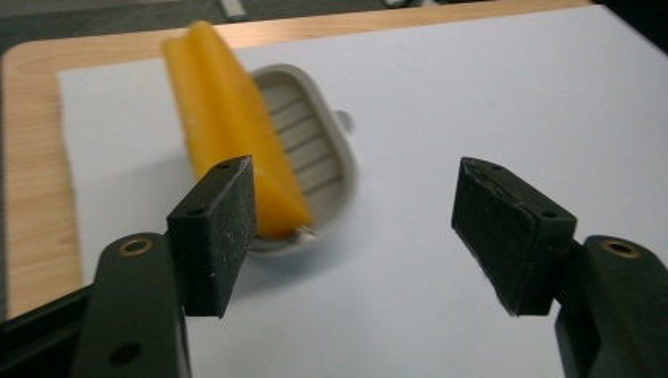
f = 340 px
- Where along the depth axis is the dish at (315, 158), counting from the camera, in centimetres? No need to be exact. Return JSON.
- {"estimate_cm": 22}
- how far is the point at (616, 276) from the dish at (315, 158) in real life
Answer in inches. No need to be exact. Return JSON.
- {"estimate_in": 7}
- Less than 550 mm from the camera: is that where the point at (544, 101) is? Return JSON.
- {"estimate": true}
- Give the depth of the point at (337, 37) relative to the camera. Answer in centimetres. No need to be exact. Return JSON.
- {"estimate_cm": 34}
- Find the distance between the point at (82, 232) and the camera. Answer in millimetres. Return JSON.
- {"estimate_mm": 211}
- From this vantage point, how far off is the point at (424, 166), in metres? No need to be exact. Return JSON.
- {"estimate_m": 0.28}
